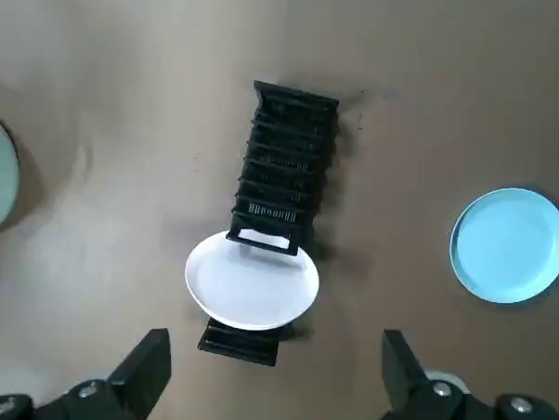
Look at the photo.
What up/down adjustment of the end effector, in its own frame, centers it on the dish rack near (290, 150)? 0.094 m up
